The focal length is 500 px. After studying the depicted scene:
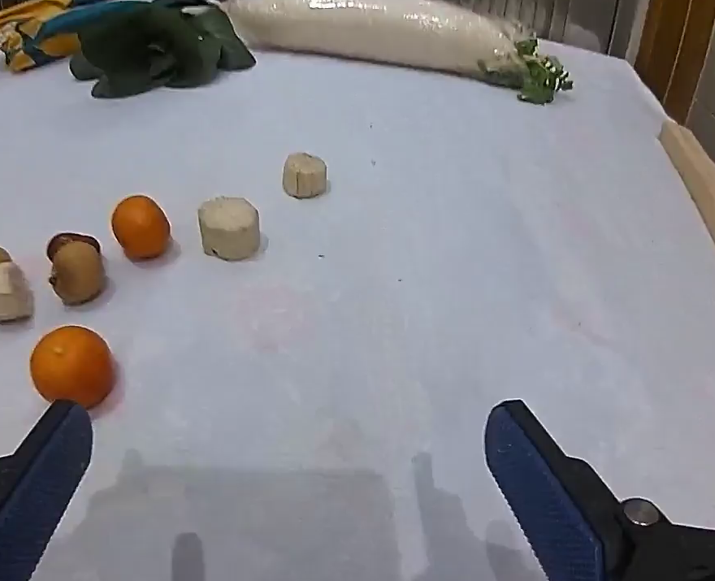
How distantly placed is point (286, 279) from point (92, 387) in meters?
0.106

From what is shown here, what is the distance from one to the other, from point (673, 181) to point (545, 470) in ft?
1.230

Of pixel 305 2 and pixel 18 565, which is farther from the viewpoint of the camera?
pixel 305 2

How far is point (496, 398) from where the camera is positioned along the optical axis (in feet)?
0.661

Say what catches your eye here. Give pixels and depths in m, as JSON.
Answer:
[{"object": "long white radish", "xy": [374, 32], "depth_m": 0.426}, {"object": "orange", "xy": [74, 366], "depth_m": 0.163}]

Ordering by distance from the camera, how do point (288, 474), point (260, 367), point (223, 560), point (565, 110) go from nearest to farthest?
point (223, 560)
point (288, 474)
point (260, 367)
point (565, 110)

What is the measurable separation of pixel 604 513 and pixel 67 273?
0.727ft

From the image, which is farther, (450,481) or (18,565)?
(450,481)

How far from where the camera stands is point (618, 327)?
23.6 cm

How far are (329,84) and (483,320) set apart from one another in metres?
0.274

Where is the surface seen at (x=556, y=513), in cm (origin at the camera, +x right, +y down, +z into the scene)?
(3.7, 4.0, 8.0)

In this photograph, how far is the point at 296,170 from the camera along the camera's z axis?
278 millimetres

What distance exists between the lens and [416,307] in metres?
0.234

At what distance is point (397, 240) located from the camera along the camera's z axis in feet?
0.875

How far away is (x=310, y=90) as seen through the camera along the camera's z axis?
1.301ft

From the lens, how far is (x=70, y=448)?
0.092 meters

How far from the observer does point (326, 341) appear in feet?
0.708

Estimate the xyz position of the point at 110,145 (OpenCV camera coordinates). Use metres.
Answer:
(-0.177, -0.106, 0.321)
